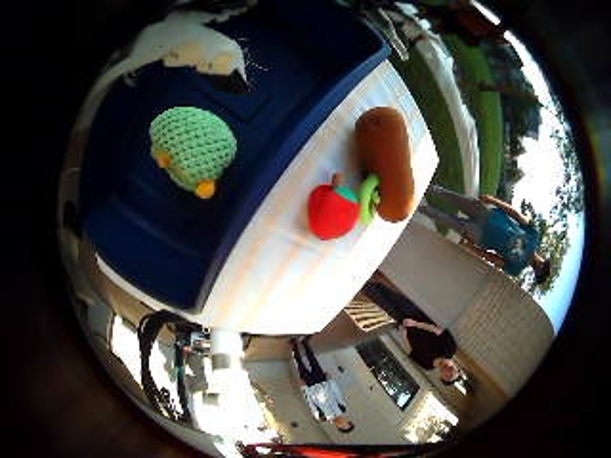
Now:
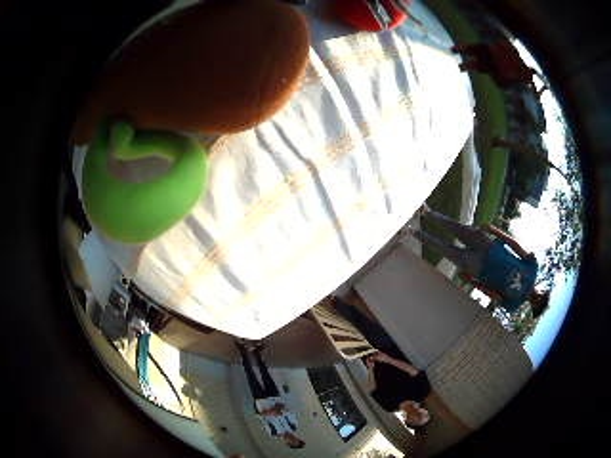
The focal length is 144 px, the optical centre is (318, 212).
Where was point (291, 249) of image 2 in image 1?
[327, 297]
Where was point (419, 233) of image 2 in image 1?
[426, 209]
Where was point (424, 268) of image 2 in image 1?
[436, 238]
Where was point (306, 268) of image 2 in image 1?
[334, 299]
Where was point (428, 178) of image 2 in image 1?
[390, 240]
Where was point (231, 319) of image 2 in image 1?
[308, 325]
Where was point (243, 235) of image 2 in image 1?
[311, 301]
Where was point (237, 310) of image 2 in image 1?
[311, 320]
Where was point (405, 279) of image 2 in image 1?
[420, 251]
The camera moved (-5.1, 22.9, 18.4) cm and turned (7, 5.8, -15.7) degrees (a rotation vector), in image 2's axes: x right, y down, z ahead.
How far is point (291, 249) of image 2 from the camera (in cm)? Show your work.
Match in image 1: (327, 297)
Lens distortion: too large to triangulate
Depth ≈ 14.2 cm
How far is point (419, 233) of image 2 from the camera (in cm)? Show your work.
Match in image 1: (426, 209)
Lens distortion: too large to triangulate
Depth ≈ 131.7 cm
